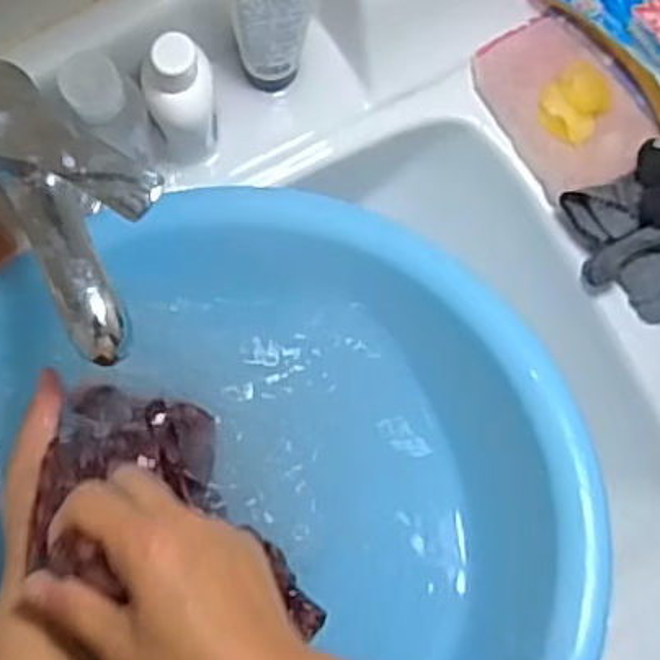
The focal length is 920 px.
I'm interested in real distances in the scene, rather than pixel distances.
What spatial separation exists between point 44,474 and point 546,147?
0.340 metres

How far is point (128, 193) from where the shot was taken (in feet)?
1.248

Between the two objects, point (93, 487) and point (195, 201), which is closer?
point (93, 487)

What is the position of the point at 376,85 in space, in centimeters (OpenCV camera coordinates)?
(2.5, -14.5, 55.5)

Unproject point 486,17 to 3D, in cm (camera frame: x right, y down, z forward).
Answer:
(8.8, -18.3, 56.0)

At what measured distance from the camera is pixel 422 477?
1.804 feet

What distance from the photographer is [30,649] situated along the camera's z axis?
400 millimetres

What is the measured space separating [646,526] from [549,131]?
9.26 inches

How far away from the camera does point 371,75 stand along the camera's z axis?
1.815 feet

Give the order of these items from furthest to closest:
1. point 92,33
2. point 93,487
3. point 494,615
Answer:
point 494,615 > point 92,33 > point 93,487

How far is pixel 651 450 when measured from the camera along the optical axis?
1.886 ft

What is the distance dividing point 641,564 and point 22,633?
35.4cm

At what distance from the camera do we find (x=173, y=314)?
55.2 centimetres

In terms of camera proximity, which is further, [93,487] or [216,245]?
[216,245]

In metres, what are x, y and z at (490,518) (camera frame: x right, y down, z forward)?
(0.086, 0.105, 0.538)

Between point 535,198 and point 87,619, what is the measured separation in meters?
0.350

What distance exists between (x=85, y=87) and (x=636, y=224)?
11.88 inches

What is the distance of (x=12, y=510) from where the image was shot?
454mm

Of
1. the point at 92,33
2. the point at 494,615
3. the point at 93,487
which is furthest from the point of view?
the point at 494,615

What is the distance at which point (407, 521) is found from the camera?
0.550 meters

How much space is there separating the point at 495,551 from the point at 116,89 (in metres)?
0.323

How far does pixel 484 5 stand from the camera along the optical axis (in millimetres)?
558

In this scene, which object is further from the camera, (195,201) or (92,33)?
(195,201)
